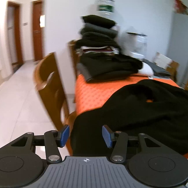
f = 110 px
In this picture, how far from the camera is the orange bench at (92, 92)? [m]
Maybe 0.461 m.
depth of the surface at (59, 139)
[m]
0.094 m.
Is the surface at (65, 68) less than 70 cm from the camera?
No
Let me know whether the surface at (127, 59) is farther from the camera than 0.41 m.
Yes
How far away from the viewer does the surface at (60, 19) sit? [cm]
97.8 cm, roughly.
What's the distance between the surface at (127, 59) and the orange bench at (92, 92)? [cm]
The distance is about 28.3 cm.
